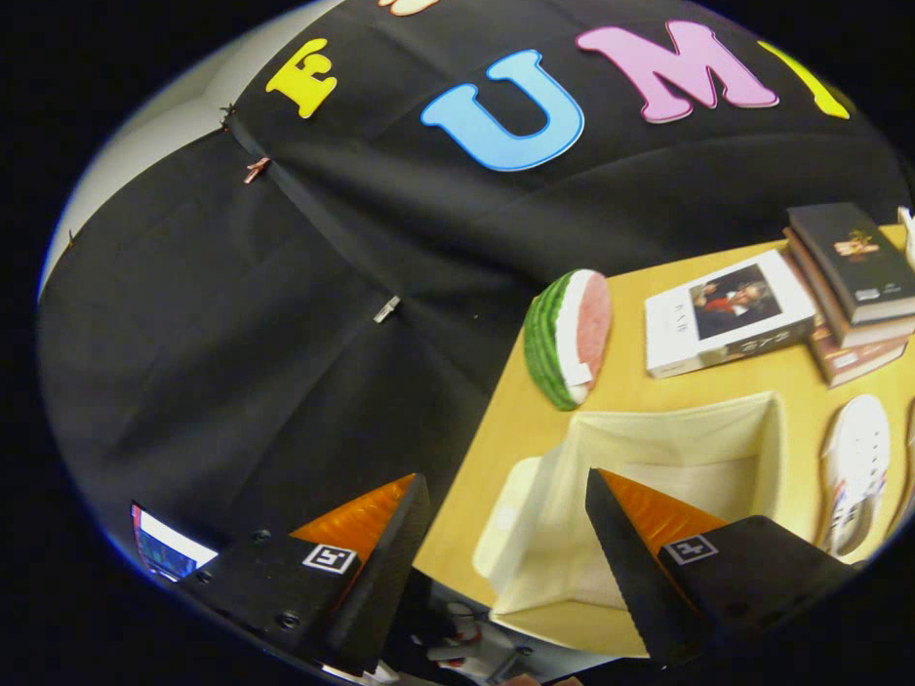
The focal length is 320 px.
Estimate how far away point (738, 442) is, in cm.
24.8
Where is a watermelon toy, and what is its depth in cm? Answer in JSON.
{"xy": [569, 313], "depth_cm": 52.4}
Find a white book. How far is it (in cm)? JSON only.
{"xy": [737, 313], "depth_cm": 37.3}
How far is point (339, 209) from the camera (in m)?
0.798
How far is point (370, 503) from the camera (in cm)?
10.7
